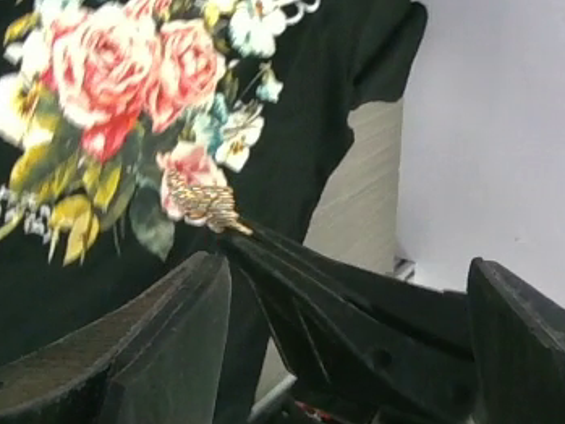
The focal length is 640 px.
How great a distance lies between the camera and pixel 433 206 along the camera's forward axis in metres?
0.770

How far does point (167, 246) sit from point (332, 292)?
0.606ft

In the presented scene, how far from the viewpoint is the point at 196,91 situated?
0.420m

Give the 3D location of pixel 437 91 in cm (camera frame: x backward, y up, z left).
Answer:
(-71.3, 13.9, -17.9)

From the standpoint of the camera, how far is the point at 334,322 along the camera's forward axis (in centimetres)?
25.1

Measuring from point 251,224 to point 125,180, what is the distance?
0.147 m

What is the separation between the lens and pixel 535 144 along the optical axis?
0.672m

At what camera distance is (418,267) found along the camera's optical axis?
822mm

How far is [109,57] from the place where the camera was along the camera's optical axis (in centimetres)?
36.0

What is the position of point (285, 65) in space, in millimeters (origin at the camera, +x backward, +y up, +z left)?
(-487, 113, -3)

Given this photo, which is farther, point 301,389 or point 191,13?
point 191,13

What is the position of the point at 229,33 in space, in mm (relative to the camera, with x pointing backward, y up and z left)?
(-433, 121, 36)

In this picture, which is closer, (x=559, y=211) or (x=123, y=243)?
(x=123, y=243)

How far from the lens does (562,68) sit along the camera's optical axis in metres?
0.629

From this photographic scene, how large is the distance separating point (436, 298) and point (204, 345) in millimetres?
152

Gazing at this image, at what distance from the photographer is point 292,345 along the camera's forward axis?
0.934ft

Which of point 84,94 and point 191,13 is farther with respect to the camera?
point 191,13

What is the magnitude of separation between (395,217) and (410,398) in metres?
0.524

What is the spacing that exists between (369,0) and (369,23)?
0.021 m

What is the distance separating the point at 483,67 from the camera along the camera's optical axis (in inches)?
26.54

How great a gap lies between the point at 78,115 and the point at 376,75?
33.3 centimetres

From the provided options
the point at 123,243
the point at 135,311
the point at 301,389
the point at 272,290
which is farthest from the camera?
the point at 123,243

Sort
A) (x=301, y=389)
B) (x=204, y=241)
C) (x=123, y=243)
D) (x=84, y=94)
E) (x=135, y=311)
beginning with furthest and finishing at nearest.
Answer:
(x=204, y=241) > (x=123, y=243) > (x=84, y=94) > (x=301, y=389) > (x=135, y=311)
